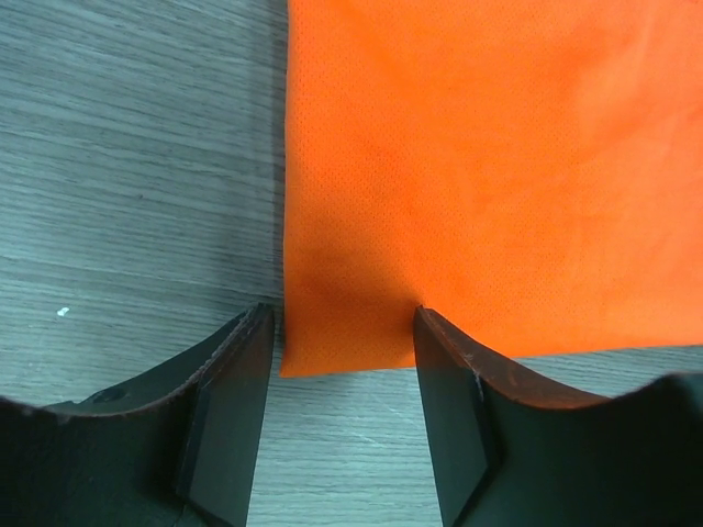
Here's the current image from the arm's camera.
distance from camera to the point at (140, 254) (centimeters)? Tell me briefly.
About 13.9 cm.
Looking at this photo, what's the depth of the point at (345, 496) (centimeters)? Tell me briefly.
16.8 cm from the camera.
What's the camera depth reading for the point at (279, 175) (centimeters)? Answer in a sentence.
It's about 15.1 cm away.
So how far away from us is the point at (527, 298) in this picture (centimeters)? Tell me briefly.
Roughly 16.1 cm.
